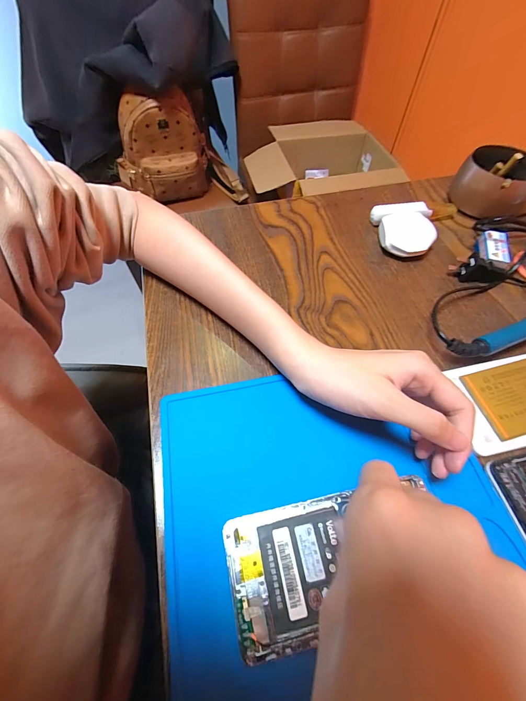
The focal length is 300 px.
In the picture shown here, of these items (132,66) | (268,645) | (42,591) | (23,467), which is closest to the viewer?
(268,645)

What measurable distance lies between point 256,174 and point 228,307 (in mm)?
771

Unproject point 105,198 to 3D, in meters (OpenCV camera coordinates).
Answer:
(-0.146, -0.141, 0.275)

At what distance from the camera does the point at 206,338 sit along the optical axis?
0.280 meters

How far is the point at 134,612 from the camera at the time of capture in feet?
1.052

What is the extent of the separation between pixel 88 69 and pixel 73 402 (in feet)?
2.796

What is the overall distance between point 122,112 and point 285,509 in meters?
0.955

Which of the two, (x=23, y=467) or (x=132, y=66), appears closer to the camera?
(x=23, y=467)

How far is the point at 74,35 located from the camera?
0.669 m

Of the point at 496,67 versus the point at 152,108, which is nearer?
the point at 152,108

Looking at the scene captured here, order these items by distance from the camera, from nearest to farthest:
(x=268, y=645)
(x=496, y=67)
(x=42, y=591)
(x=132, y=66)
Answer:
(x=268, y=645)
(x=42, y=591)
(x=132, y=66)
(x=496, y=67)

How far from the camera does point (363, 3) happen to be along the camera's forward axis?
813 mm

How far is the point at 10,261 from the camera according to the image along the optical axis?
0.200m

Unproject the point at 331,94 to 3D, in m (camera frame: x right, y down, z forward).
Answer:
(0.217, -0.815, 0.943)

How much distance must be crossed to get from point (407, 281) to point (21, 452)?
0.365m

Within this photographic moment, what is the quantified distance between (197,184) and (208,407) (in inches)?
33.06

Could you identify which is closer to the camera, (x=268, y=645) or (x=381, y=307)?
(x=268, y=645)

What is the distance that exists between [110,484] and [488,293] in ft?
1.374

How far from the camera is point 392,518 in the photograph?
85mm

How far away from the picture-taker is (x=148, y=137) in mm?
746

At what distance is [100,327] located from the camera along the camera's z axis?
127.5cm

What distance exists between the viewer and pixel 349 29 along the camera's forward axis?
0.871 metres

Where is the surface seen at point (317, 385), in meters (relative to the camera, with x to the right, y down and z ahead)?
(0.037, 0.024, 0.204)
